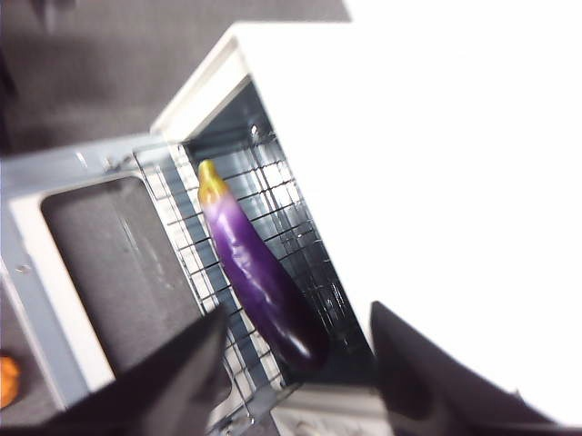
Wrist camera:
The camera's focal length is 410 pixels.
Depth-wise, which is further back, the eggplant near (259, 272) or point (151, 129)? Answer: point (151, 129)
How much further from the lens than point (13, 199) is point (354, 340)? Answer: 9.6 centimetres
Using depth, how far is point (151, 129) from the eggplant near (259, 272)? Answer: 17.8 centimetres
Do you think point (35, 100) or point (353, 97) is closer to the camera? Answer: point (353, 97)
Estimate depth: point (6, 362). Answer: 28.9 centimetres
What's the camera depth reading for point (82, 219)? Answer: 37.5 centimetres
